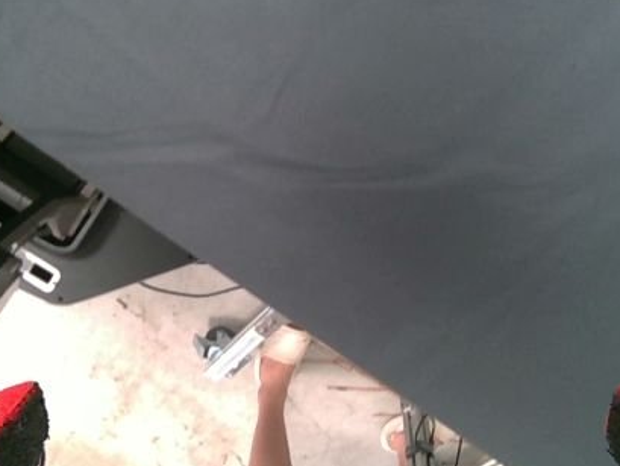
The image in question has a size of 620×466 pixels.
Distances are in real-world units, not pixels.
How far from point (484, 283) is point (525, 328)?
37 mm

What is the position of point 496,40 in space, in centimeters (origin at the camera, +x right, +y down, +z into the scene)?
(7.5, -7.8, 24.2)

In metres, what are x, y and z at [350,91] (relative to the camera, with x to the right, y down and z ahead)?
(0.017, -0.060, 0.252)

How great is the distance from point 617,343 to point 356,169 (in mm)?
170

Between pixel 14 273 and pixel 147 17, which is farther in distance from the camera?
pixel 14 273

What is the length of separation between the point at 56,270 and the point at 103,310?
0.261 meters

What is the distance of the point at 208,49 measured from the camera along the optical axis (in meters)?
0.248

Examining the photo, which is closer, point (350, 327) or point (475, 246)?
point (475, 246)

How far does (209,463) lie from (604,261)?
1260mm

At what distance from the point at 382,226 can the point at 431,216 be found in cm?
2.3

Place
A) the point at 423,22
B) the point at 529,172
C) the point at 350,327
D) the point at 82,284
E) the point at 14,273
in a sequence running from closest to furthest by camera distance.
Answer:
the point at 423,22 → the point at 529,172 → the point at 350,327 → the point at 14,273 → the point at 82,284

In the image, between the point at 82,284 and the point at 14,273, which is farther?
the point at 82,284

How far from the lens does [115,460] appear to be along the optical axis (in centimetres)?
133.1

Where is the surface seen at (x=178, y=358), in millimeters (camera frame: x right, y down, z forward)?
(-283, 270, 1226)

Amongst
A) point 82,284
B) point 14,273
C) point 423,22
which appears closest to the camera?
point 423,22

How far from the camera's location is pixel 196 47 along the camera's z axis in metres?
0.248

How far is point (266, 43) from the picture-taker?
245 millimetres

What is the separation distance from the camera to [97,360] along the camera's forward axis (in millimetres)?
1209

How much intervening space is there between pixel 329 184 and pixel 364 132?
0.029m

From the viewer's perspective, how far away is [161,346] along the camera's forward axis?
120.9cm

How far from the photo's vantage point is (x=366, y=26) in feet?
0.786

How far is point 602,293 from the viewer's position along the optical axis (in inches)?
11.68

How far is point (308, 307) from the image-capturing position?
0.309 meters
